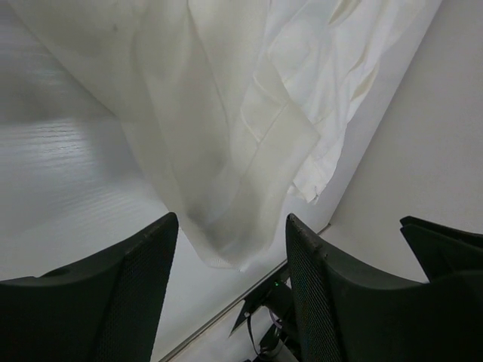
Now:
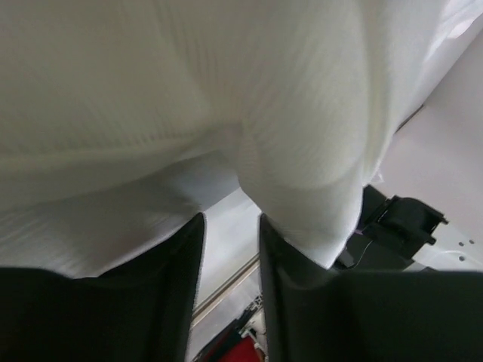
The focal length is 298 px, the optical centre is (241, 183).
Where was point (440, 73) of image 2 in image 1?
[330, 202]
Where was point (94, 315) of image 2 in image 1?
on the gripper
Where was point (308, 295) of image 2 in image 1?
on the gripper
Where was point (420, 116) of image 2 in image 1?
[330, 232]
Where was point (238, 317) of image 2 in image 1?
out of view
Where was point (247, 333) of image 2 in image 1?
out of view
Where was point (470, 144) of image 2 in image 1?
[367, 254]
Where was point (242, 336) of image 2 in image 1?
out of view
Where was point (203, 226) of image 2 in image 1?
on the gripper
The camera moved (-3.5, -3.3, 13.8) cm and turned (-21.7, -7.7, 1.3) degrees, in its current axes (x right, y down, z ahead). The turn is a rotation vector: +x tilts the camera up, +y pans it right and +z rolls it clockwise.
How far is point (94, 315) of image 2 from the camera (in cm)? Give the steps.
Match in image 1: it moves with the camera, so can't triangulate
Depth by eye ≈ 4.3 cm
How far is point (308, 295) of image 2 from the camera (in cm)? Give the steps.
Match in image 1: it moves with the camera, so can't triangulate
Depth by eye ≈ 4.2 cm
